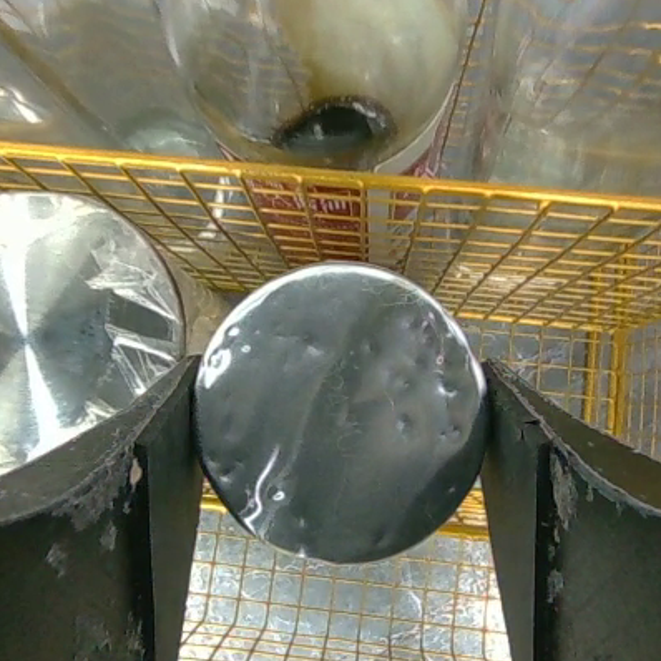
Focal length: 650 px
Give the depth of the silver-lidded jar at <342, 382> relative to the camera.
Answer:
4.7 inches.
